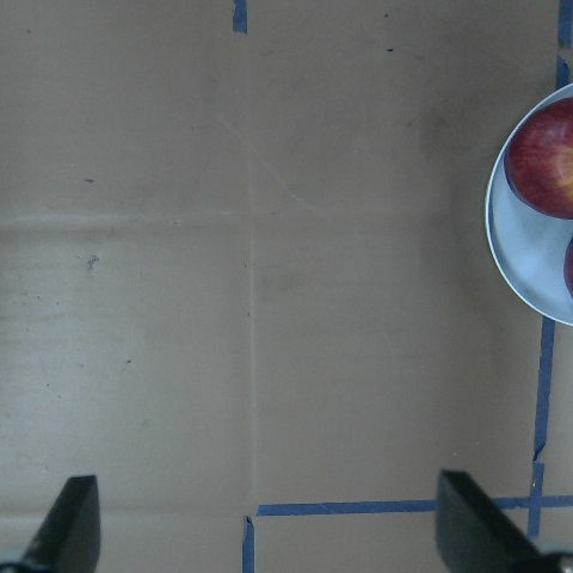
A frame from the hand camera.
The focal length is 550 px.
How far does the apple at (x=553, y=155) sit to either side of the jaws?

191 mm right

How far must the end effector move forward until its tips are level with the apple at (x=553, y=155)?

about 197 mm

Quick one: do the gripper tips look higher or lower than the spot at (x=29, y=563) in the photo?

higher

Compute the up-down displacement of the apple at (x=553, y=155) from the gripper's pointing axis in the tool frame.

120 mm up

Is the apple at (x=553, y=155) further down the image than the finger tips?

no

